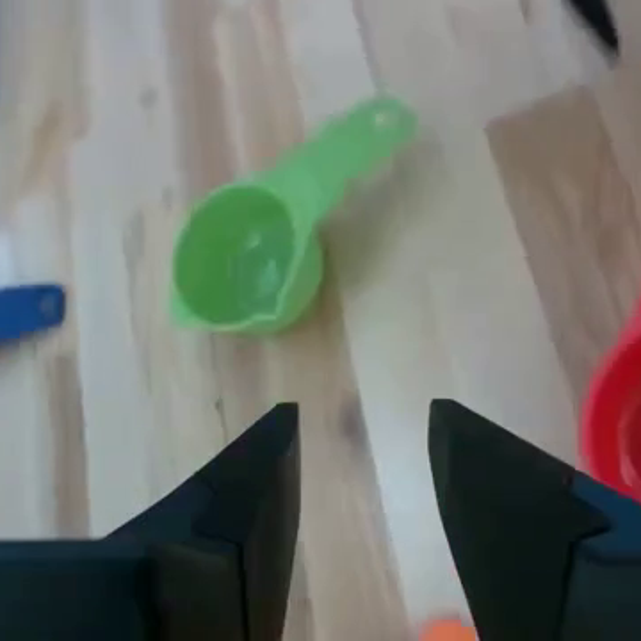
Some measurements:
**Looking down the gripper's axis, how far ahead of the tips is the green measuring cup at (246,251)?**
around 19.9cm

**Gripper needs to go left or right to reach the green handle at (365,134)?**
right

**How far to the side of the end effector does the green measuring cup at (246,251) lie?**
left: 4.4cm

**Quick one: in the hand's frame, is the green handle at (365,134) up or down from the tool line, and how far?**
up: 4.8cm

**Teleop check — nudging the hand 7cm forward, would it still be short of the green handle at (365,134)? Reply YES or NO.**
YES

